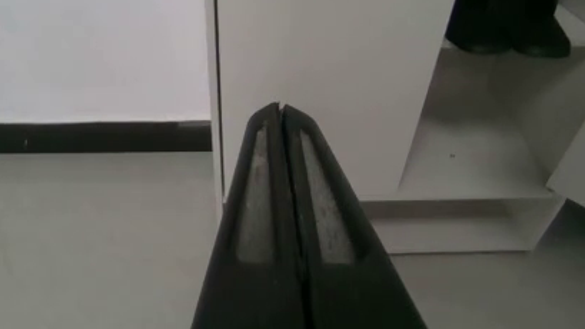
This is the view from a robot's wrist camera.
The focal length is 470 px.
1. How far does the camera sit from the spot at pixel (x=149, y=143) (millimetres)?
Close to 853 millimetres.
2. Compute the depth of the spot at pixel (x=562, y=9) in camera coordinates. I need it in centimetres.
Somewhere near 65.5 centimetres.
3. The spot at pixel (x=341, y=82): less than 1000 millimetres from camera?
Yes
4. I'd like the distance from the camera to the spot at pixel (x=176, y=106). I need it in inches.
Close to 32.1 inches.
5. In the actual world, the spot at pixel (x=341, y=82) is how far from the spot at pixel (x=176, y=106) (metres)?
Around 0.400 metres.
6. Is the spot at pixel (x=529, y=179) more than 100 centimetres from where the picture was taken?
No
